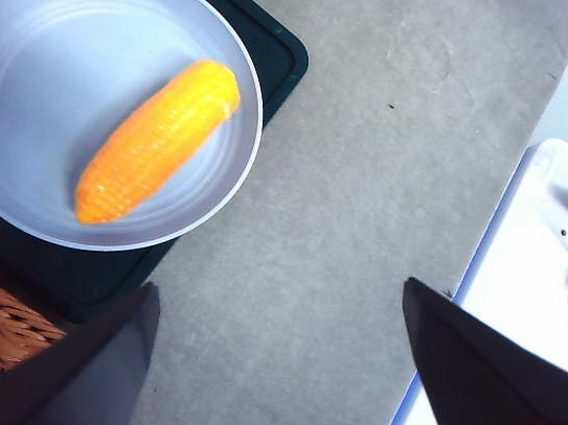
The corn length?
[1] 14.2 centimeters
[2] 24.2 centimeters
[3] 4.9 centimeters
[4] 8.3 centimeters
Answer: 1
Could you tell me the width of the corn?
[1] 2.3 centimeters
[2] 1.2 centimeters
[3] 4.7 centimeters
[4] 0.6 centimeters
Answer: 3
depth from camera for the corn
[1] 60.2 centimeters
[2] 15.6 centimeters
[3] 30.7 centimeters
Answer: 3
